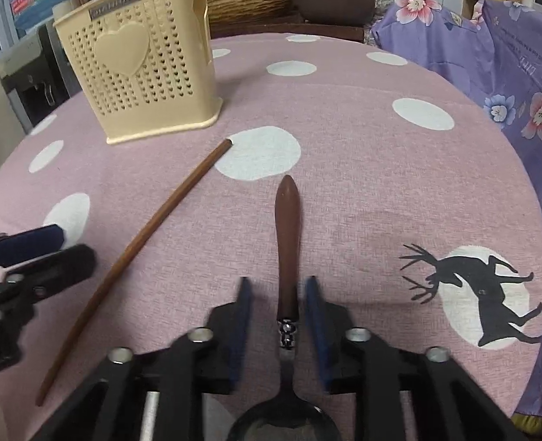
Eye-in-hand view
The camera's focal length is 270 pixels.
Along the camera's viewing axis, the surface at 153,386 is seven centimetres out.
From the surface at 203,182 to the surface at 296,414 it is sixteen centimetres.
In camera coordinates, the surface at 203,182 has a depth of nineteen centimetres.
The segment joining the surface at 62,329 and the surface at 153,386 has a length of twelve centimetres.
